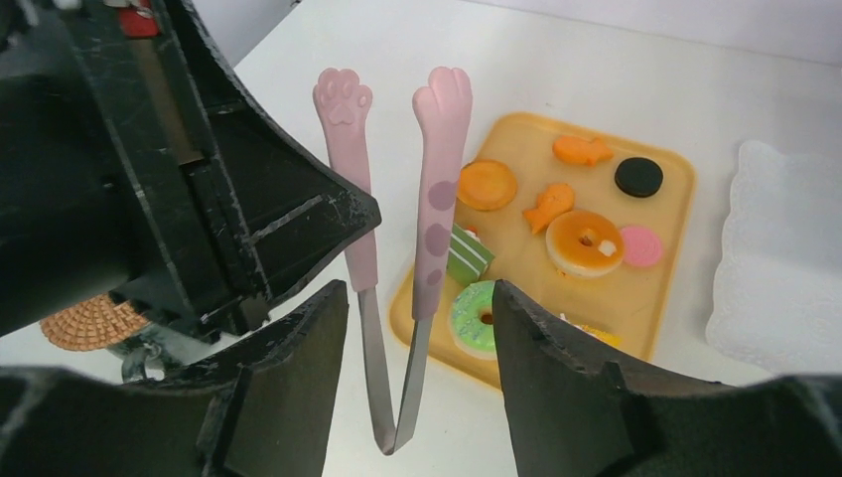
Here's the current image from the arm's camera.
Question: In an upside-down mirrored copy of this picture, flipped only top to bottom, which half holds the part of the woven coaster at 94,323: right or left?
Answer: left

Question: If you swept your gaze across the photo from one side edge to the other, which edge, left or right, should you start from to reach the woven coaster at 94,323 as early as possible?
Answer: left

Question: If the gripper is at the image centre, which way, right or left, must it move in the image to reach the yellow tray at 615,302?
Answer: right

